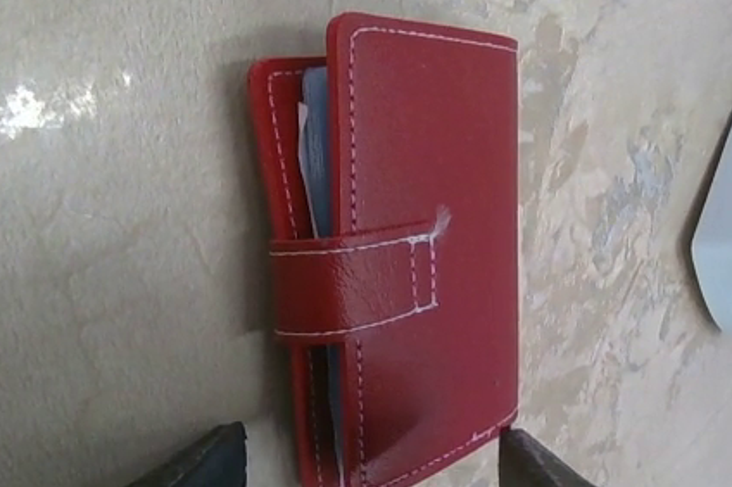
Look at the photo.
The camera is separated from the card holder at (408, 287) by fifteen centimetres.
